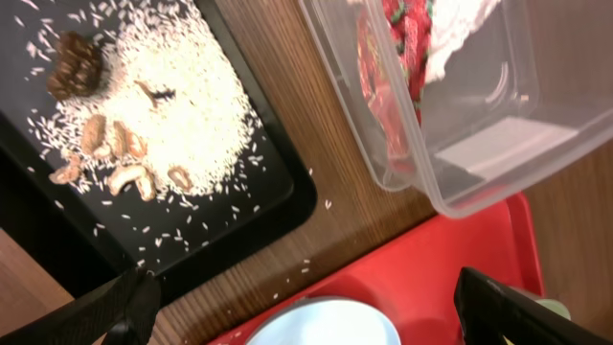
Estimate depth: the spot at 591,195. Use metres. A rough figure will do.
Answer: Roughly 0.38 metres.
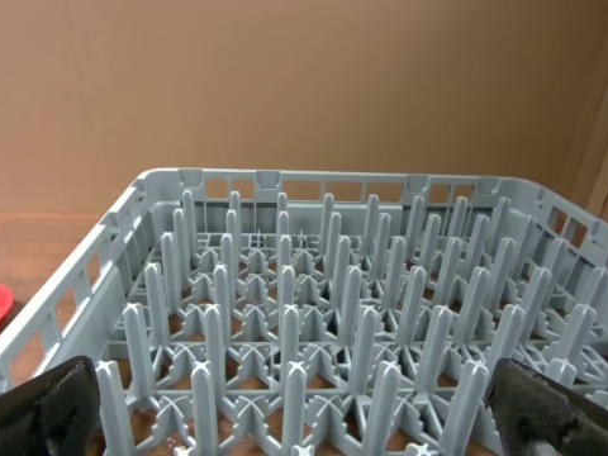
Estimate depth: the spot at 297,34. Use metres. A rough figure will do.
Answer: Roughly 0.52 metres.
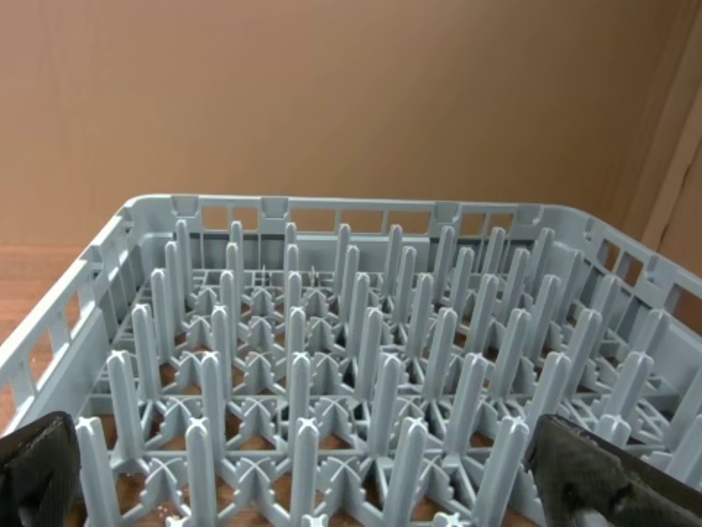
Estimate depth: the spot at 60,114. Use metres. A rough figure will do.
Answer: Roughly 0.51 metres.
